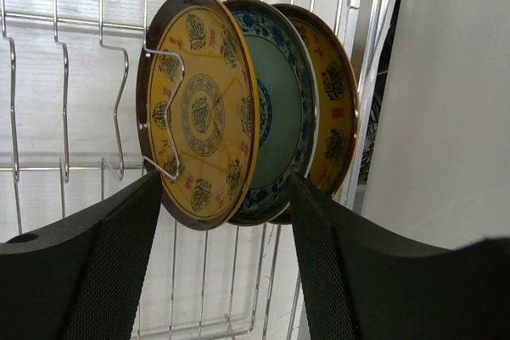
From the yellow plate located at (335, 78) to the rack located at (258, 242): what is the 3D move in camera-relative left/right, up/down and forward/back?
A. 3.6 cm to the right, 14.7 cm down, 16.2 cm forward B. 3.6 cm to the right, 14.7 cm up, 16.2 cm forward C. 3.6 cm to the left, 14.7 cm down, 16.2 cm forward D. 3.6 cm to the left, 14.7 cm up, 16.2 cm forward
C
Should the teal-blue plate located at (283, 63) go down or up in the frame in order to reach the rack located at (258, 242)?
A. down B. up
A
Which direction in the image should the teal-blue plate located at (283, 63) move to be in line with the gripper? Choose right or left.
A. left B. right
A
